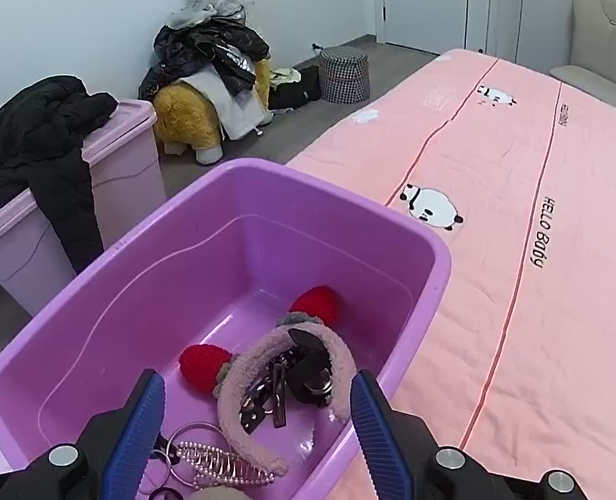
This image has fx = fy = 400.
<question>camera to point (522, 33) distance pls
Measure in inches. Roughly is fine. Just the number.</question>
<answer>65</answer>
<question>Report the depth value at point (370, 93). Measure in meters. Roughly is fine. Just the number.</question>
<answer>2.08</answer>
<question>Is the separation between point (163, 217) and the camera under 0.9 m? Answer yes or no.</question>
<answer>Yes.</answer>
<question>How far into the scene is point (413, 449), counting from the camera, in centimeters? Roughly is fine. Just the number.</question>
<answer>9</answer>
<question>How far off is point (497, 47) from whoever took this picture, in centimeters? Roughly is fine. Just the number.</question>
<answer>220</answer>
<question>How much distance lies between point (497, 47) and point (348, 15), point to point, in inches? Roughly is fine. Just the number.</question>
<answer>42</answer>
